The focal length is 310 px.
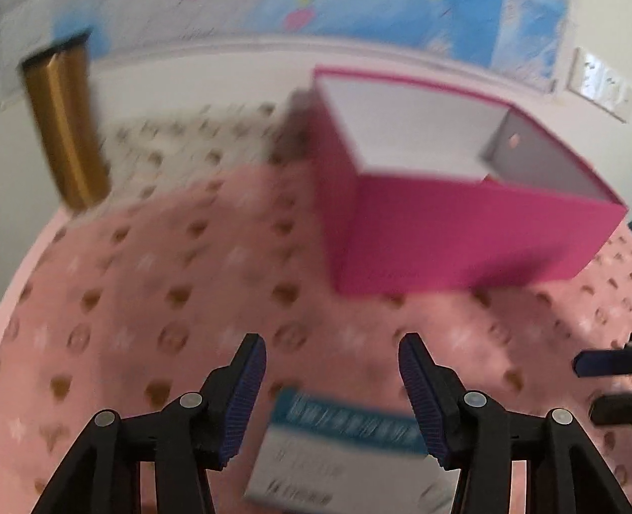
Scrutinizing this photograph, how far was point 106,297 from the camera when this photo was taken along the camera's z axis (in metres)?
0.200

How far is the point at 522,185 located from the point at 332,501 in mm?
425

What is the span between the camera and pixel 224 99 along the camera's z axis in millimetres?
351

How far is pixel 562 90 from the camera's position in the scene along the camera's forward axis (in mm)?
344

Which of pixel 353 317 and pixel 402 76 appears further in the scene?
pixel 402 76

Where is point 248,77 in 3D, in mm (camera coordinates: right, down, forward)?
(-87, -225, 336)

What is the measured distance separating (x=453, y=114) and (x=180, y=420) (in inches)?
17.07

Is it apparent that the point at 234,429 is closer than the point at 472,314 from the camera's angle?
Yes

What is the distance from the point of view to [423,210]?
16.6cm

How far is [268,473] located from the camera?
4.71 inches

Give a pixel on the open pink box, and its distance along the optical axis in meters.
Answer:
[457, 234], 0.184 meters

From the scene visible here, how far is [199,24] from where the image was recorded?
27.6 centimetres

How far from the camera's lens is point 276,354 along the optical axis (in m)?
0.187

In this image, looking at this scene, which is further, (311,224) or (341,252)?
(311,224)

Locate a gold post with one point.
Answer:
(63,129)

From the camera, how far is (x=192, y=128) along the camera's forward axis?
34.3cm

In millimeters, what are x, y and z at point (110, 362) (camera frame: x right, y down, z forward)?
(-137, 69, 164)

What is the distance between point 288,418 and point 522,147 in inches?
16.97

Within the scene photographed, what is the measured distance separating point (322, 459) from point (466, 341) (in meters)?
0.136

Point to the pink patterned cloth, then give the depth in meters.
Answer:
(130,310), 0.197 meters

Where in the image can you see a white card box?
(346, 455)
